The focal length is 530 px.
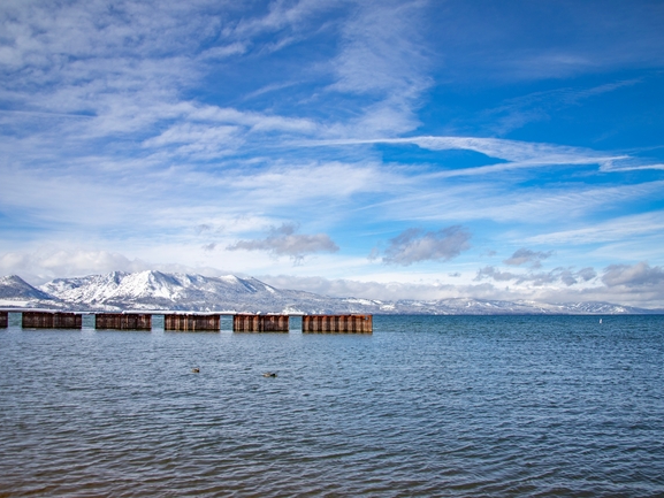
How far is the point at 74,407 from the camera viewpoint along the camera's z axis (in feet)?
77.2

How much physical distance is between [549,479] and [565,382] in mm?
22388

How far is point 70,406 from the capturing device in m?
23.7

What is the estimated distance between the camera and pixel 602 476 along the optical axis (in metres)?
16.0

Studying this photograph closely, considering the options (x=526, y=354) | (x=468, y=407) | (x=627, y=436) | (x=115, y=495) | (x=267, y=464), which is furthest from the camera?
(x=526, y=354)

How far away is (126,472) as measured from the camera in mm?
15039

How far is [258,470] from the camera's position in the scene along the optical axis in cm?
1551

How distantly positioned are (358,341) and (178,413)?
57.0 m

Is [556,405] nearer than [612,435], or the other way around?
[612,435]

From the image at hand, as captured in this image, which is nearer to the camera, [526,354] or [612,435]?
[612,435]

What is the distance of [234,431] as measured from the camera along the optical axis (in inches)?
786

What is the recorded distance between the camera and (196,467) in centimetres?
1560

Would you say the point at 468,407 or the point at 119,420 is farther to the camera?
the point at 468,407

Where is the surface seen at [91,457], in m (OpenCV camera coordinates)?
(-7.42, 6.44, 16.30)

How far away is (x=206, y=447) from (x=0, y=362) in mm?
30163

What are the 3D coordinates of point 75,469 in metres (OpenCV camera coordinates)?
(-7.35, 6.34, 15.12)

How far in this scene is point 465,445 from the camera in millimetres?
18963

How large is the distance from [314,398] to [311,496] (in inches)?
554

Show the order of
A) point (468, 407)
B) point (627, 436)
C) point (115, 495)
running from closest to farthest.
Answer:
point (115, 495) < point (627, 436) < point (468, 407)

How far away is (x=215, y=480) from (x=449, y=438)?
9.33 metres

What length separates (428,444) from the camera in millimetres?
18936

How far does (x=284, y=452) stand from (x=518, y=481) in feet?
24.0

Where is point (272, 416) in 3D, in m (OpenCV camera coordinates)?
(-2.58, 7.27, 22.78)
